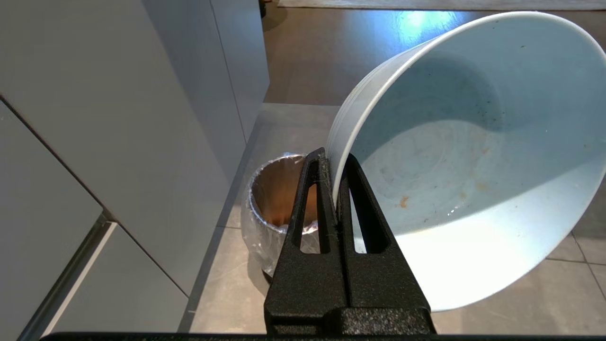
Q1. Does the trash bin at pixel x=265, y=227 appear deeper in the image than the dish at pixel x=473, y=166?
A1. yes

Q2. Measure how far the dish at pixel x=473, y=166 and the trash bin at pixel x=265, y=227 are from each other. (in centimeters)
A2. ~40.5 centimeters

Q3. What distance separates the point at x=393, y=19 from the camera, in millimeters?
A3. 1706 millimeters, roughly.

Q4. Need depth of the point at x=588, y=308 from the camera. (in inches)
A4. 27.3 inches.

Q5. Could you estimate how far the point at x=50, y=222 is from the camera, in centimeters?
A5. The point at x=50, y=222 sits about 32.4 centimeters away.

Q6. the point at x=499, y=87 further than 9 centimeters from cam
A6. yes

